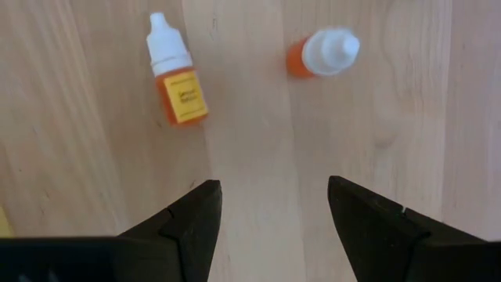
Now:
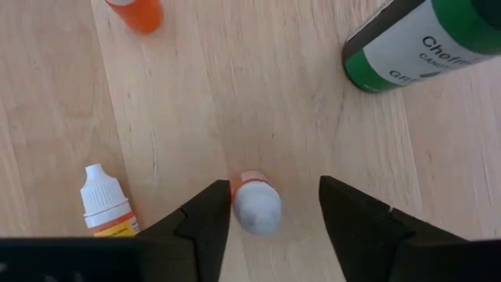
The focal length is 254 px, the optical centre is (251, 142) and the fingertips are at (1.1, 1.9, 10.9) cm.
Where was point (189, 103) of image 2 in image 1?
out of view
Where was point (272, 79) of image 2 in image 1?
out of view
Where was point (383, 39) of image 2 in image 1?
out of view
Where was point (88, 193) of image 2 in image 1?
[153, 41]
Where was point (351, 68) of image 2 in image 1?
out of view
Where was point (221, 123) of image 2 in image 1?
out of view
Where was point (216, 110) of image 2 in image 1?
out of view
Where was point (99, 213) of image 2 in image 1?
[166, 60]
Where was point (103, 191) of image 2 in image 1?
[167, 41]
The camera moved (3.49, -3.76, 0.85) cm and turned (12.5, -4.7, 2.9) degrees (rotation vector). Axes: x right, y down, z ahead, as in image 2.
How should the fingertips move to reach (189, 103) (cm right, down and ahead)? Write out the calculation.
Match in image 1: out of view, so can't triangulate
Estimated depth ≈ 12.1 cm
Right of the camera = (x - centre x) · depth / focal length = (189 - 251) · 12.1 / 254 = -3.0 cm
Down from the camera = (y - centre y) · depth / focal length = (103 - 142) · 12.1 / 254 = -1.9 cm
Offset = (right, down, depth) - fingertips = (-3.0, -1.9, 12.1) - (1.1, 1.9, 10.9) = (-4.1, -3.8, 1.2) cm
Between the fingers? no
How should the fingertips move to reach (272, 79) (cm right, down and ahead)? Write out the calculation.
Match in image 1: out of view, so can't triangulate
Estimated depth ≈ 12.4 cm
Right of the camera = (x - centre x) · depth / focal length = (272 - 251) · 12.4 / 254 = 1.0 cm
Down from the camera = (y - centre y) · depth / focal length = (79 - 142) · 12.4 / 254 = -3.1 cm
Offset = (right, down, depth) - fingertips = (1.0, -3.1, 12.4) - (1.1, 1.9, 10.9) = (-0.1, -5.0, 1.5) cm
Between the fingers? no
